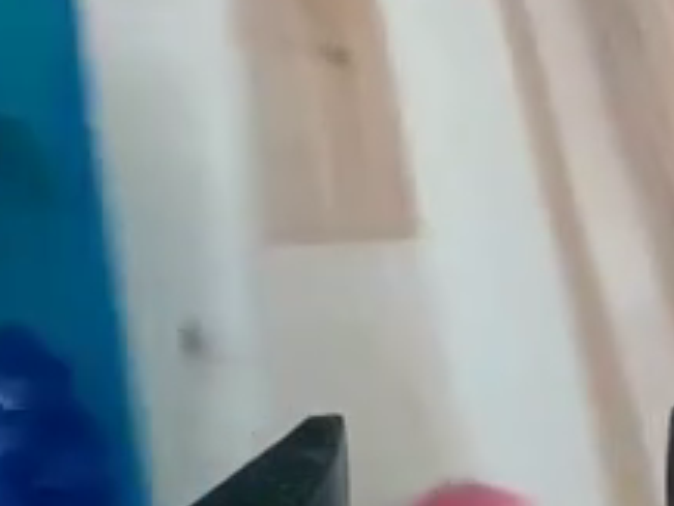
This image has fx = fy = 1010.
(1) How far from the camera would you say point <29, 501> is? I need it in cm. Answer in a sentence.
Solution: The distance from the camera to point <29, 501> is 15.7 centimeters.
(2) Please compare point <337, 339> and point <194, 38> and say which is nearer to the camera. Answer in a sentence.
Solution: Comparing point <337, 339> and point <194, 38>, the smaller distance from the camera belongs to point <337, 339>.
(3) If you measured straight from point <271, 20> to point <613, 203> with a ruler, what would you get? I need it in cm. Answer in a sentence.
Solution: The distance separating point <271, 20> and point <613, 203> is roughly 10.5 centimeters.
